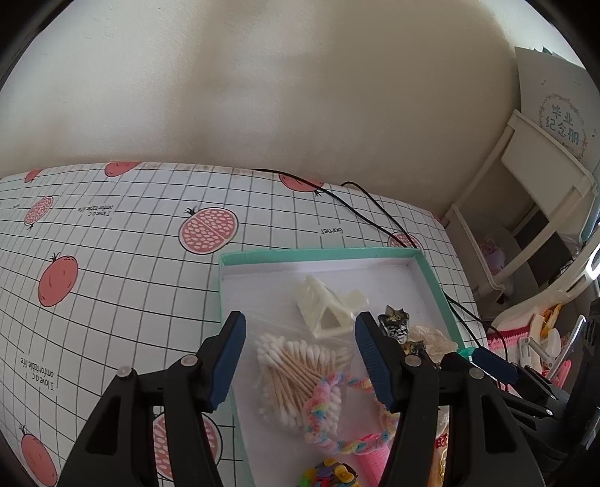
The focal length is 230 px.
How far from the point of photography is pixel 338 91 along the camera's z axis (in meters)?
0.261

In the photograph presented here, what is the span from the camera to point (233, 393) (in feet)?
0.450

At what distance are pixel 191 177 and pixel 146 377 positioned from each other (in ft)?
0.873

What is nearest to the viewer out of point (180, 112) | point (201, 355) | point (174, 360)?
point (201, 355)

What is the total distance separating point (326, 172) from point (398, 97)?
0.577ft

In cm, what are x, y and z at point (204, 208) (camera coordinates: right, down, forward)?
(-10.7, -5.5, 24.3)

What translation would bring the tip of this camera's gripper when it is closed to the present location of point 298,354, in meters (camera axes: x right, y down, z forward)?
(0.000, 0.034, 0.022)

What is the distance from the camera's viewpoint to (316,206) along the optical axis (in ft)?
0.950

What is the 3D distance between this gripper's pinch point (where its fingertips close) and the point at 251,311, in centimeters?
6.5

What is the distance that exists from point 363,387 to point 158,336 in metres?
0.162

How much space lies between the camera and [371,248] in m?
0.226

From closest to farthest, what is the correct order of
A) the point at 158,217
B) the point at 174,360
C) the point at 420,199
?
the point at 174,360 < the point at 158,217 < the point at 420,199

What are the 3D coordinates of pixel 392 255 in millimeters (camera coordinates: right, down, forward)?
(105, -2, 243)

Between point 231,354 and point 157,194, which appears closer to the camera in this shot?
point 231,354

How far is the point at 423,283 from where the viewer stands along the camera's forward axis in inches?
9.49

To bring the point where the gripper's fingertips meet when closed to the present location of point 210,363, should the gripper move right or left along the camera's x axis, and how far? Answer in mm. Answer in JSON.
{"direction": "left", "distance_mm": 32}

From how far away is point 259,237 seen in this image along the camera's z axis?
0.783 ft

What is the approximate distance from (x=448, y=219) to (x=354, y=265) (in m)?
0.331

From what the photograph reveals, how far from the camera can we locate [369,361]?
0.287ft

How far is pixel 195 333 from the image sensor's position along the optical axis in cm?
16.5

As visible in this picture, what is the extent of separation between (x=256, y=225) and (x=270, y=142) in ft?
0.539

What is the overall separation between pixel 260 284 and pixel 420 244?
0.780 feet

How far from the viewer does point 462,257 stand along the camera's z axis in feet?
1.176

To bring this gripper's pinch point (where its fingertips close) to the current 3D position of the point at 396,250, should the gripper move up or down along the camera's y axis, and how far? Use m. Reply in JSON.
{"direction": "up", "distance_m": 0.042}

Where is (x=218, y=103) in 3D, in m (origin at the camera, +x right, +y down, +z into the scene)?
(-0.118, -0.227, 0.269)

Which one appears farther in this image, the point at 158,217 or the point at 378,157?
the point at 378,157

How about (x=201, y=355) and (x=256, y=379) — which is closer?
(x=201, y=355)
